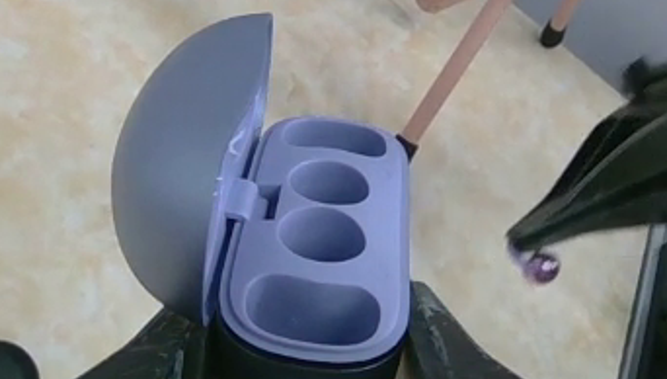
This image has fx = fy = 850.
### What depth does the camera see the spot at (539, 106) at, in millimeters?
Close to 731mm.

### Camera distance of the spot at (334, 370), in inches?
Depth: 4in.

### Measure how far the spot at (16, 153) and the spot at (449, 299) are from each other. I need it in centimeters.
Approximately 28cm.

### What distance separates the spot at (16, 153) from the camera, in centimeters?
It's about 45cm away.

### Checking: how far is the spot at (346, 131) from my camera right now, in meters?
The spot at (346, 131) sits about 0.15m away.

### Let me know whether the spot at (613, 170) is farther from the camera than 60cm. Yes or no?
no

